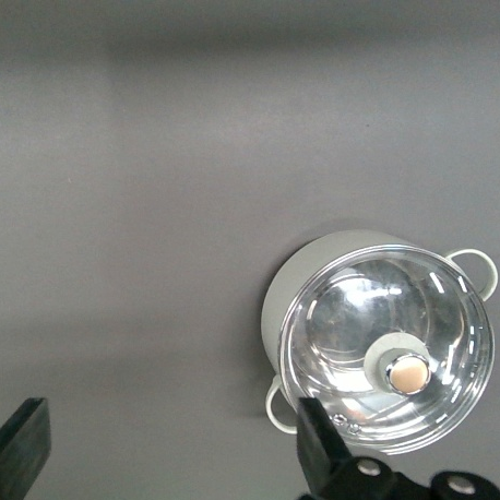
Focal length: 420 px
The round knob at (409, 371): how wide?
4 centimeters.

